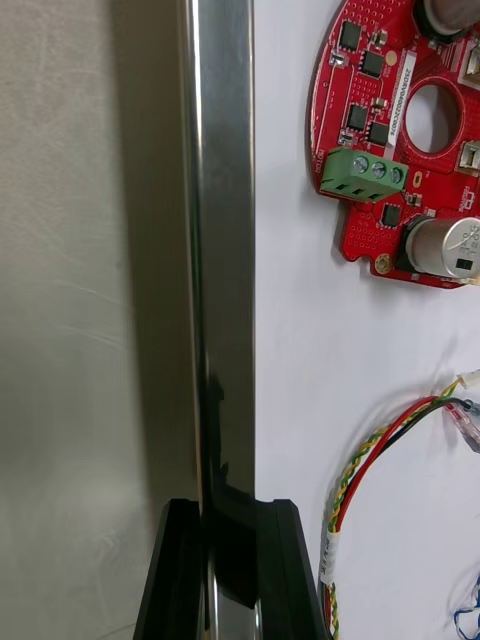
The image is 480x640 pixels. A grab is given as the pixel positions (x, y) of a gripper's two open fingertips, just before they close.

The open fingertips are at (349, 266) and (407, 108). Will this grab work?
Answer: Yes

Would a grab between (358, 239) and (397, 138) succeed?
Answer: Yes

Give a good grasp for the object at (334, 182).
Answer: [[344, 236], [371, 117]]

